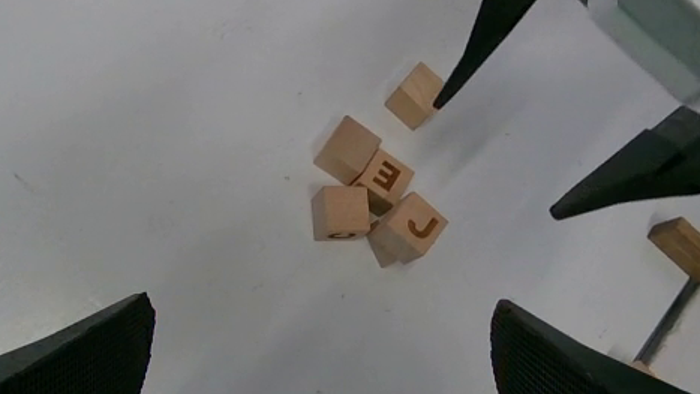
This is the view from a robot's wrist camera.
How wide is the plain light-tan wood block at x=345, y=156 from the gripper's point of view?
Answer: I'd put it at 3.0 centimeters.
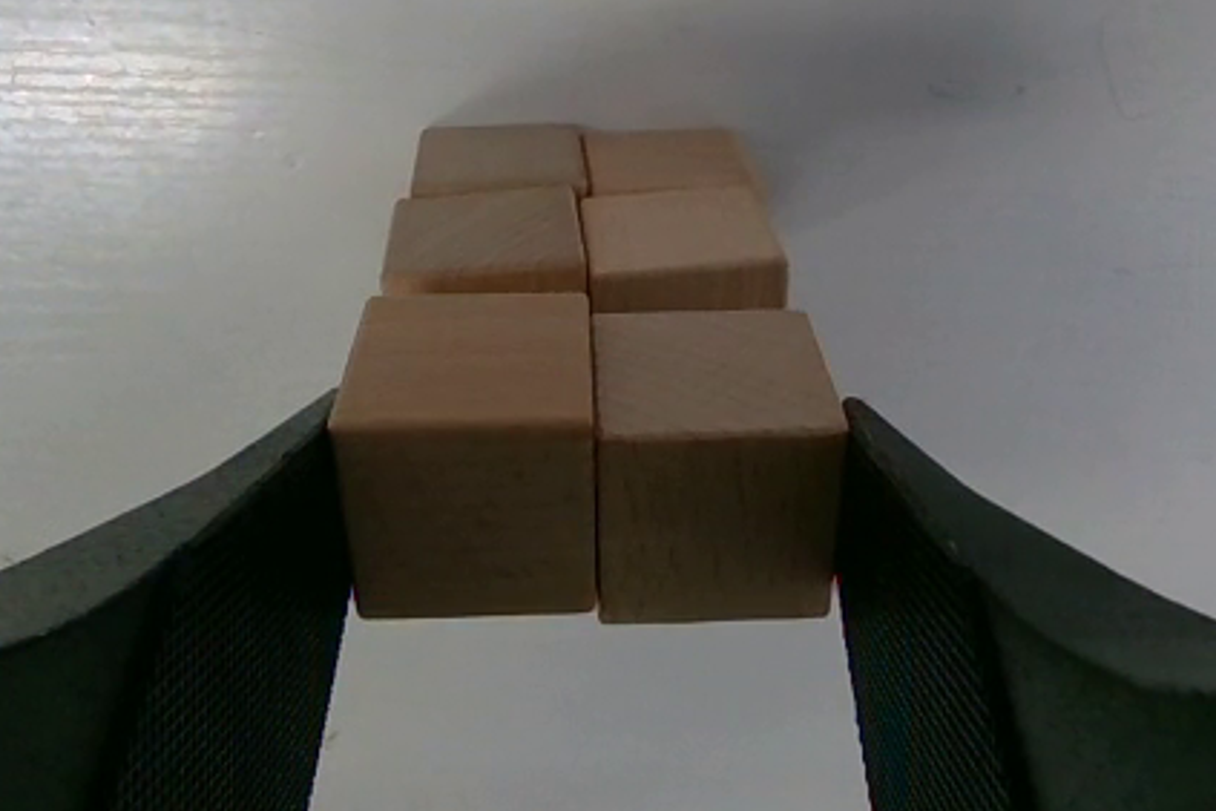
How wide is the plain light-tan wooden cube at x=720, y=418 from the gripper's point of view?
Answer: I'd put it at 2.8 centimeters.
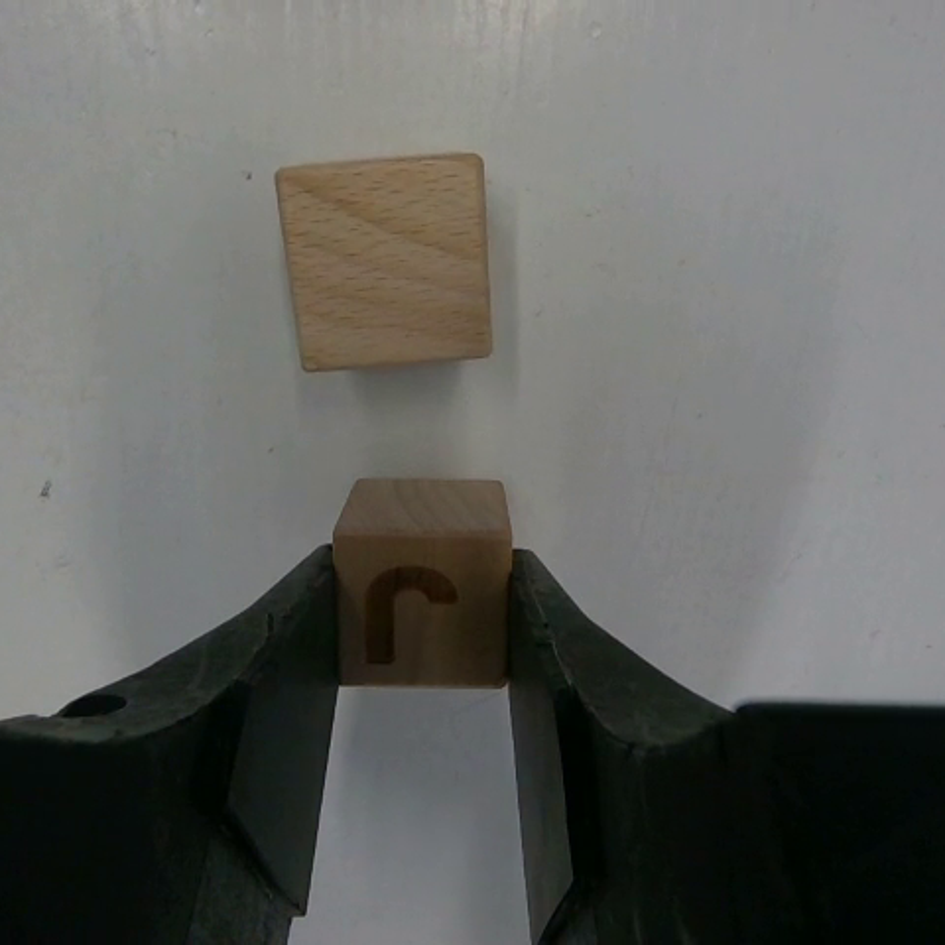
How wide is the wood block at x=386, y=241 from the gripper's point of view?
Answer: I'd put it at 2.9 centimeters.
